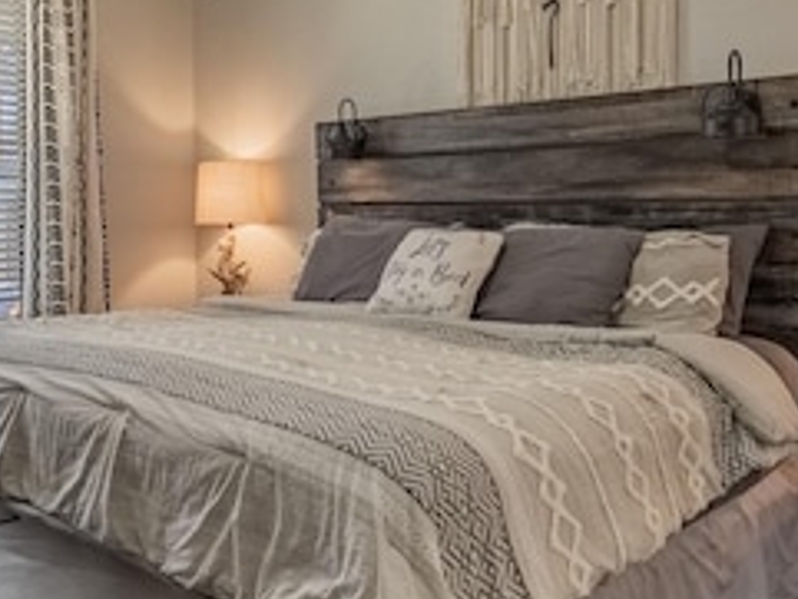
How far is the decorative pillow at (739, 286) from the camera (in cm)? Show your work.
Edges: (723, 226), (738, 335)
Physical size ≈ 33.2 cm
Size in pixels = sqrt((738 - 723)^2 + (335 - 226)^2) = 110 px
Focal length ≈ 920 px
Depth = focal length * physical size / size in pixels = 920 * 33.2 / 110 = 277.7 cm
